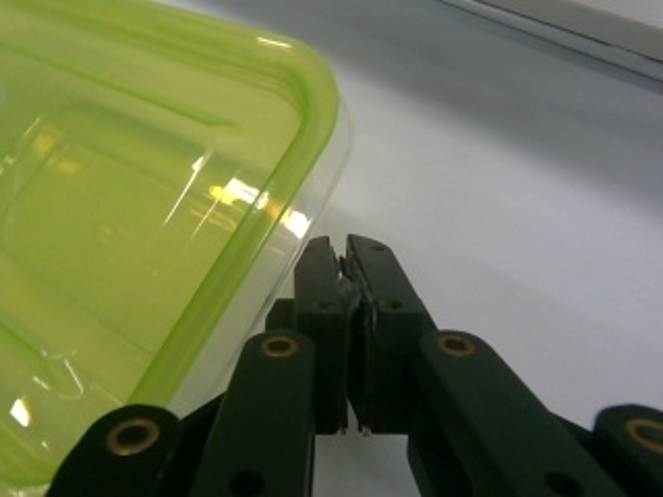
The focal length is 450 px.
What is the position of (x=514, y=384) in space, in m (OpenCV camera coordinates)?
(0.025, 0.019, 0.064)

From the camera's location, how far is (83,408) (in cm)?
11.8

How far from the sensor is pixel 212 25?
0.175m

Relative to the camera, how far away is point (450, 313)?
0.125 m

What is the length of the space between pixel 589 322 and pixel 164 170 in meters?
0.140

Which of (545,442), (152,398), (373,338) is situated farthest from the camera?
(152,398)

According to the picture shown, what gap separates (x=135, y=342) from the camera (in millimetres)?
126

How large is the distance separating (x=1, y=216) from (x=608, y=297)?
20.1 centimetres

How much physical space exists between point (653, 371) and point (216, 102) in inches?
6.16

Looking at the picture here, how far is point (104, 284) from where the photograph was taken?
0.139 metres

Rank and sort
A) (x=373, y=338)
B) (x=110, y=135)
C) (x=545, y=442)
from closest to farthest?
(x=545, y=442)
(x=373, y=338)
(x=110, y=135)

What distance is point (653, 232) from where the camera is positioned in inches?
4.93

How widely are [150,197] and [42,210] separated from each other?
0.043 m

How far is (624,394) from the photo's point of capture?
11.2 centimetres

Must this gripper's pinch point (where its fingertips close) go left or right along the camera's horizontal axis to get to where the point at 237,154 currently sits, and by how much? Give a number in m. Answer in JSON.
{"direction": "left", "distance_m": 0.034}

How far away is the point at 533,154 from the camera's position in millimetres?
138

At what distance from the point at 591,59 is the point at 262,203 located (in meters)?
0.113

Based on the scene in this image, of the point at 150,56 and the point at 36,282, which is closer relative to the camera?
the point at 36,282

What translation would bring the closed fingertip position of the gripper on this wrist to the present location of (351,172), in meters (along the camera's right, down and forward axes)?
(0.005, -0.030, 0.031)

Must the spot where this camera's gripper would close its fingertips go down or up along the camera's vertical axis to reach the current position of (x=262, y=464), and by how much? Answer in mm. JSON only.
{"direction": "down", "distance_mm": 18}

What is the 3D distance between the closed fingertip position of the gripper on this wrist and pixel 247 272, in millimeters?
33

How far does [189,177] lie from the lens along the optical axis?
0.510ft

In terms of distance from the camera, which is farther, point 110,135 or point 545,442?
point 110,135

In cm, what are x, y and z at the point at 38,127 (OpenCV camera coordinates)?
(-11.9, -4.9, 17.4)

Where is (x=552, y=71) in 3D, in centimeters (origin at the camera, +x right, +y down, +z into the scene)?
(7.0, -5.6, 14.7)

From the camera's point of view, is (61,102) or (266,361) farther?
(61,102)
